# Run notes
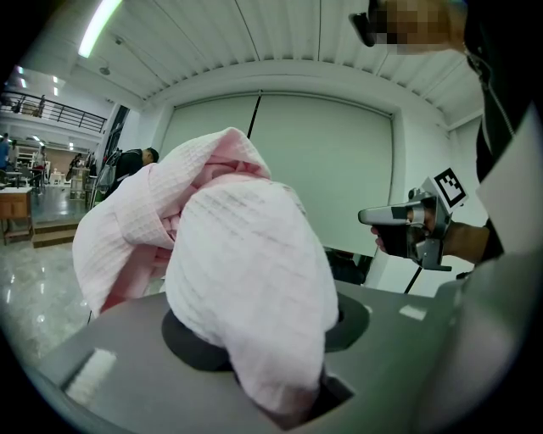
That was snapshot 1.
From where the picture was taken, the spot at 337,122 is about 121 centimetres away.
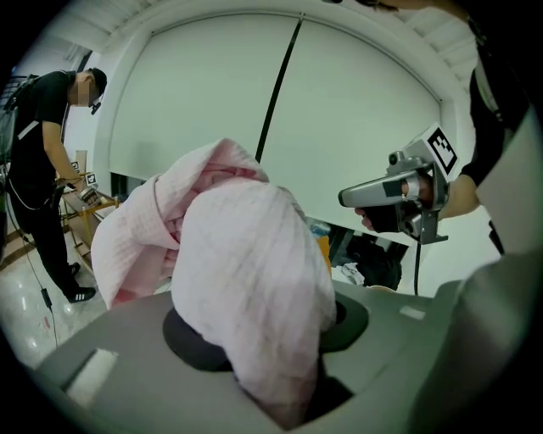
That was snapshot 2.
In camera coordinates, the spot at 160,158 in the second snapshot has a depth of 78 centimetres.
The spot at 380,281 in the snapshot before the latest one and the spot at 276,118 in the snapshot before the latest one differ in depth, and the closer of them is the spot at 380,281 in the snapshot before the latest one.
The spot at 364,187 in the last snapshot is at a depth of 13 centimetres.
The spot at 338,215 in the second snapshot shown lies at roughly 89 centimetres from the camera.
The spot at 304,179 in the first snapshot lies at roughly 134 centimetres from the camera.
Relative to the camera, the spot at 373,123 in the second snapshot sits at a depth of 67 centimetres.
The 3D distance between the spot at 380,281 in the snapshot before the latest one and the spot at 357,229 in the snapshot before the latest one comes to 63 centimetres.
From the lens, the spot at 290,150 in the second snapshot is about 77 centimetres away.
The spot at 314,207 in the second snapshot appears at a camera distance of 88 centimetres.
